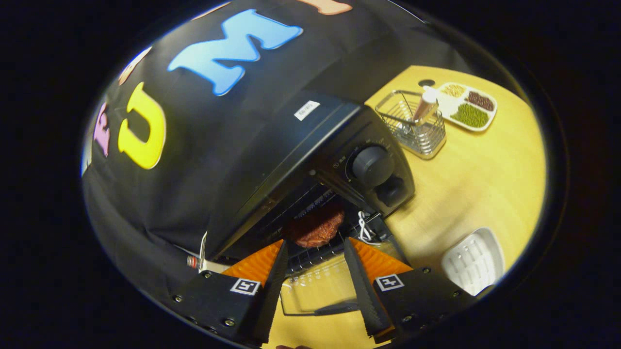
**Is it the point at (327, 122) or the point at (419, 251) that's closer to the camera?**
the point at (327, 122)

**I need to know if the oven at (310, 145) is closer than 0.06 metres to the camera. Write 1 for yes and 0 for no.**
0

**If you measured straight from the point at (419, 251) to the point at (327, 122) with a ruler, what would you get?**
about 0.218 metres

